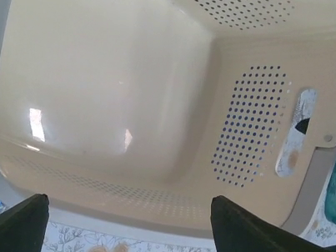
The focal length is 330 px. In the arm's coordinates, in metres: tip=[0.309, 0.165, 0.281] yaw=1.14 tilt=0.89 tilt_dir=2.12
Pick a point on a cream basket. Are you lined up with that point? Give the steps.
Cream basket: pixel (117, 80)
Where the gripper would land, going straight down: (7, 147)
Offset right in the picture ≈ 0.143 m
Offset up in the picture ≈ 0.072 m
Picture right, in the arm's axes = (cos(yaw), sin(yaw)) = (cos(1.14), sin(1.14)) = (0.418, 0.909)
Picture up, in the arm's axes = (-sin(yaw), cos(yaw)) = (-0.909, 0.418)
Move = offset right * picture right + offset up * picture up = 0.143 * (0.418, 0.909) + 0.072 * (-0.909, 0.418) = (-0.006, 0.160) m
New position = tip + move = (0.309, 0.165) + (-0.006, 0.160) = (0.303, 0.325) m
Length of the move = sqrt((-0.006)^2 + 0.160^2) = 0.160 m
Lined up (within 0.02 m)? 0.160 >= 0.02, so no
